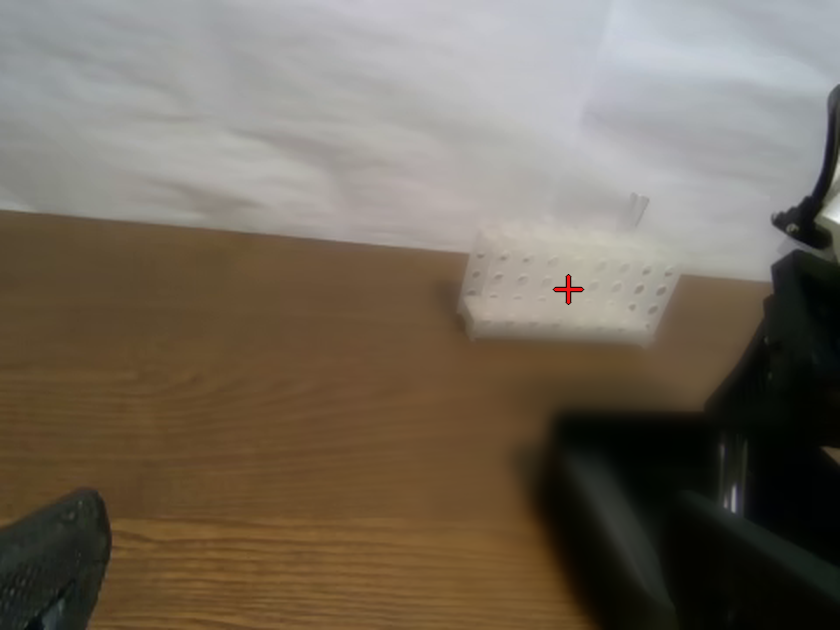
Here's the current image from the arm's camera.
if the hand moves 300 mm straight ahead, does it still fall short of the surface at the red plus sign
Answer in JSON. {"answer": true}
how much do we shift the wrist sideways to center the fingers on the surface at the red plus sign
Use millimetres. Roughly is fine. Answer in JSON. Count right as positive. {"right_mm": 137}
